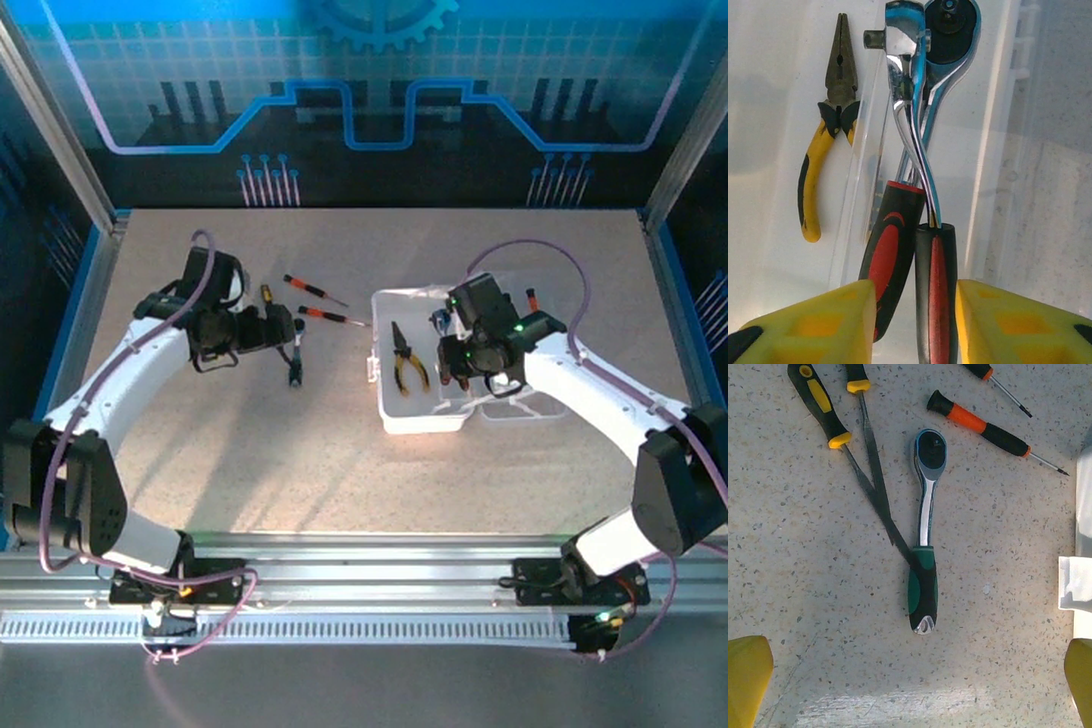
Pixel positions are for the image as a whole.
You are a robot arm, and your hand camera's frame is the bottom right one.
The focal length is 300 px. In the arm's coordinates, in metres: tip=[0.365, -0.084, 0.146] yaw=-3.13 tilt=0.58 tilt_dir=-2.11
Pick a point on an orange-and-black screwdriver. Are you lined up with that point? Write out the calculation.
Orange-and-black screwdriver: pixel (989, 432)
Going straight down, the gripper lands at: (859, 594)
Offset right in the picture ~ 0.102 m
Offset up in the picture ~ 0.129 m
Picture right, in the arm's axes = (cos(yaw), sin(yaw)) = (cos(-3.13), sin(-3.13)) = (-1.000, -0.012)
Picture up, in the arm's axes = (-sin(yaw), cos(yaw)) = (0.012, -1.000)
Move = offset right * picture right + offset up * picture up = 0.102 * (-1.000, -0.012) + 0.129 * (0.012, -1.000) = (-0.100, -0.130) m
New position = tip + move = (0.365, -0.084) + (-0.100, -0.130) = (0.265, -0.214) m
Length of the move = sqrt((-0.100)**2 + (-0.130)**2) = 0.164 m
Lined up (within 0.02 m)? 0.164 >= 0.02, so no
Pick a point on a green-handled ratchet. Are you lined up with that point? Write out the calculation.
Green-handled ratchet: pixel (922, 584)
Going straight down, the gripper lands at: (859, 594)
Offset right in the picture ~ 0.042 m
Offset up in the picture ~ 0.009 m
Picture right, in the arm's axes = (cos(yaw), sin(yaw)) = (cos(-3.13), sin(-3.13)) = (-1.000, -0.012)
Picture up, in the arm's axes = (-sin(yaw), cos(yaw)) = (0.012, -1.000)
Move = offset right * picture right + offset up * picture up = 0.042 * (-1.000, -0.012) + 0.009 * (0.012, -1.000) = (-0.042, -0.010) m
New position = tip + move = (0.365, -0.084) + (-0.042, -0.010) = (0.323, -0.094) m
Length of the move = sqrt((-0.042)**2 + (-0.010)**2) = 0.043 m
Lined up (within 0.02 m)? 0.043 >= 0.02, so no
